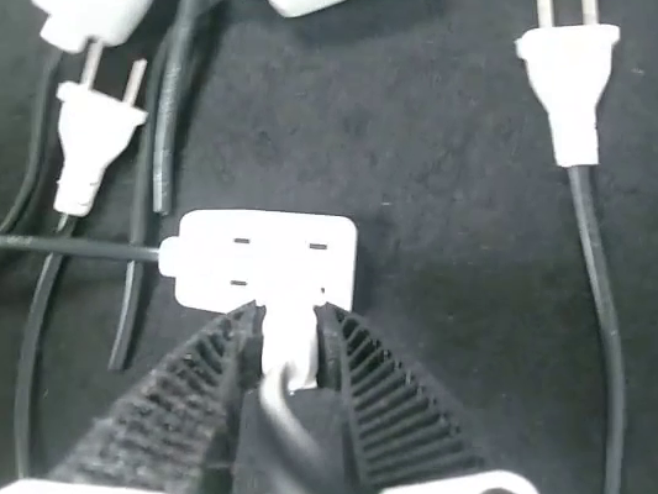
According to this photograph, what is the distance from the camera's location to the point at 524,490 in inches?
3.08

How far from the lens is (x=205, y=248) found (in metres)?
0.16

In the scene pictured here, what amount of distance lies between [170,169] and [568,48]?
0.401 feet

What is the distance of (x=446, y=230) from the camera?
0.555 ft

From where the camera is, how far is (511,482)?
79mm

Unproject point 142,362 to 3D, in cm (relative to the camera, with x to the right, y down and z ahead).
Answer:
(-5.8, 3.6, 17.5)

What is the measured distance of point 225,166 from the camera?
175 mm

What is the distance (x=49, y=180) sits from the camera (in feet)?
0.59

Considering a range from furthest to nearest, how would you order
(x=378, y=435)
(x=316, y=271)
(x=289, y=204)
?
(x=289, y=204) > (x=316, y=271) > (x=378, y=435)

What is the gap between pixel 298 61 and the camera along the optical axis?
173 mm

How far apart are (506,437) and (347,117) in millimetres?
106

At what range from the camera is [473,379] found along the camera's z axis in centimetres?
16.8

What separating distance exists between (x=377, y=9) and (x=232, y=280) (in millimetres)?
93

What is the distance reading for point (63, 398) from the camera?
6.97 inches

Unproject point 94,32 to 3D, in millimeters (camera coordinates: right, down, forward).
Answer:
(-68, -62, 161)

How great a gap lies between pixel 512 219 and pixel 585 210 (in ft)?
0.07

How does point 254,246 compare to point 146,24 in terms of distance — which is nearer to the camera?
point 254,246

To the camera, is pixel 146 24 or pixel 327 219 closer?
pixel 327 219

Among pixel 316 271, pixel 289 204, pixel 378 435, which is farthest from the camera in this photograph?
pixel 289 204

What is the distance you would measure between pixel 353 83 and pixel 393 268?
0.190ft

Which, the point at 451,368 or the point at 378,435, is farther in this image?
the point at 451,368

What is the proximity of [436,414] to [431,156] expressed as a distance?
9.5 cm

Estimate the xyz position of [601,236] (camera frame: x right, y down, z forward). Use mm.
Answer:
(79, -3, 166)
